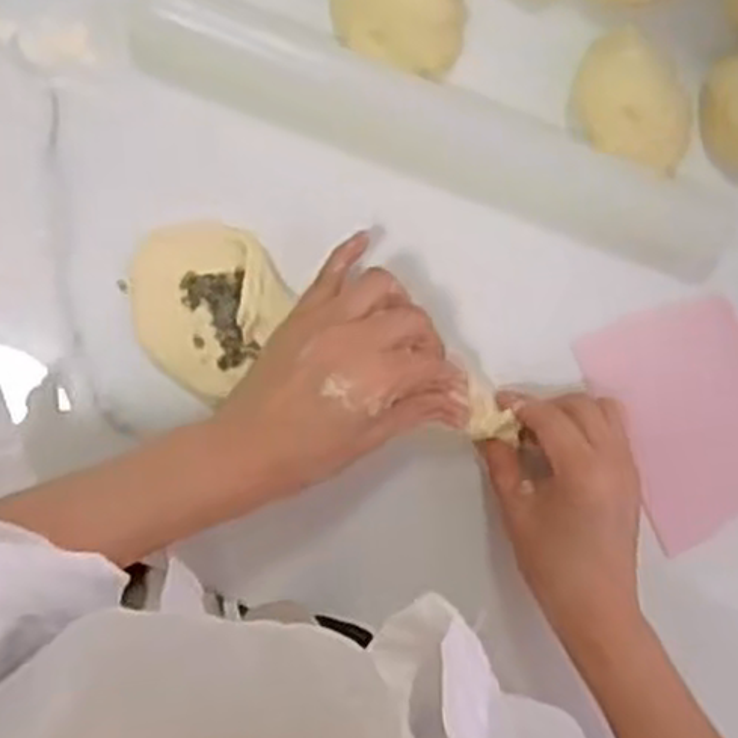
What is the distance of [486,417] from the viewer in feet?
1.834

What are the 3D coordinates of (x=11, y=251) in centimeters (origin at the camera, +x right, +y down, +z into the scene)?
(-17.2, -5.9, 56.1)

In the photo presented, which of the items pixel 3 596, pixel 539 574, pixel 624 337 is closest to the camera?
pixel 3 596

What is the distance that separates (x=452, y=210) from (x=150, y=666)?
0.989 ft

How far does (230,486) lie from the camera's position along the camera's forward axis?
485 mm

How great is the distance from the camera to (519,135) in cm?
57.7

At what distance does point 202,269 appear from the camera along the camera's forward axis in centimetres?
56.5

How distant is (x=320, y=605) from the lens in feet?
1.936

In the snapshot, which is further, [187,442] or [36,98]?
[36,98]

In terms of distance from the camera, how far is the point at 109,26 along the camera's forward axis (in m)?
0.554

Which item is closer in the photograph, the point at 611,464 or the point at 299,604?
the point at 611,464

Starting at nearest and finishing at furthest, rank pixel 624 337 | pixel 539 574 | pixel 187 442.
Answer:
pixel 187 442 → pixel 539 574 → pixel 624 337

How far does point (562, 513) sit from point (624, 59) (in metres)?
0.235

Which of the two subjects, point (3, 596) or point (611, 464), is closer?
point (3, 596)

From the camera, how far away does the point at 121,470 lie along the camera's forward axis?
45.9 centimetres

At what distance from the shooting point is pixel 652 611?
23.36 inches

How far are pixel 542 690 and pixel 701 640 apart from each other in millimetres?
91

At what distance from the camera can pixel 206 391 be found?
57.0cm

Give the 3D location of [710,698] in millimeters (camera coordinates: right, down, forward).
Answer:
(183, 175, 584)

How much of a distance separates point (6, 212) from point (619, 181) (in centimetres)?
31.2

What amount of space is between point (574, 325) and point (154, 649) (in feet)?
1.010

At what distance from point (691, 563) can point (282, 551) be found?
0.220 meters

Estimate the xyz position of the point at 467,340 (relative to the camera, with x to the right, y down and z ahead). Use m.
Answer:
(0.053, -0.016, 0.584)
